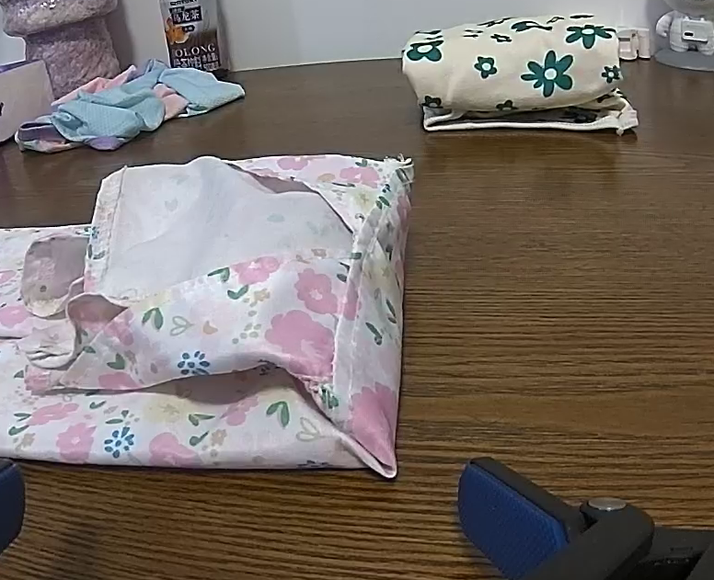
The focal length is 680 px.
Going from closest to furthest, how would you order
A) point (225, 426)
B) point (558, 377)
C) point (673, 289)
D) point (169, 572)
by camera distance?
point (169, 572) → point (225, 426) → point (558, 377) → point (673, 289)

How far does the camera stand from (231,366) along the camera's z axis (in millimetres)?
184

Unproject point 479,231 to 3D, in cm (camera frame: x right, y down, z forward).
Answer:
(5.8, -2.7, 31.9)

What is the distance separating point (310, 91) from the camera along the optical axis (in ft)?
1.986

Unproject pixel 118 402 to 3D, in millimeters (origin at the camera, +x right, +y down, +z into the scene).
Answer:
(-75, 36, 206)

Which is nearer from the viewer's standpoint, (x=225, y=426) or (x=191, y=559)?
(x=191, y=559)

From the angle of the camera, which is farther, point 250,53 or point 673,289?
point 250,53

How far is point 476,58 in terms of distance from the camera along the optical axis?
0.430 m

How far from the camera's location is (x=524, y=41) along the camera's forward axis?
430 millimetres

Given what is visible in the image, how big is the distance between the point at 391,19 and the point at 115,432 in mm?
628

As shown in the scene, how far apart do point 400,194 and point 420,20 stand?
51.6 centimetres

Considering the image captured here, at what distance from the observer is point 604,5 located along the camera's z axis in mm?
662

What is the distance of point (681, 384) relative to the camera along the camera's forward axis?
0.206m

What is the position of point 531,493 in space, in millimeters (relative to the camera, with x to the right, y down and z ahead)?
(31, 35, 114)

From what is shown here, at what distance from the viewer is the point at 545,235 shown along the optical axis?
0.309 m

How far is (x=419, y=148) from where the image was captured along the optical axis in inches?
17.01

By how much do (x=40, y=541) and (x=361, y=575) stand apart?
8.9cm

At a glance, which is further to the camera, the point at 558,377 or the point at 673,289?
the point at 673,289

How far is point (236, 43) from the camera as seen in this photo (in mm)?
752

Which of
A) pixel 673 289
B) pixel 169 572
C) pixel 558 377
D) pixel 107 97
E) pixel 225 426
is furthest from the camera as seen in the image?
pixel 107 97

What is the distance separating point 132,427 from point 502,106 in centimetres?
33.4

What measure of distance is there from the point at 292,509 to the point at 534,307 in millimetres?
127

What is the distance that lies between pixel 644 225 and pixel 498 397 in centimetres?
15.0
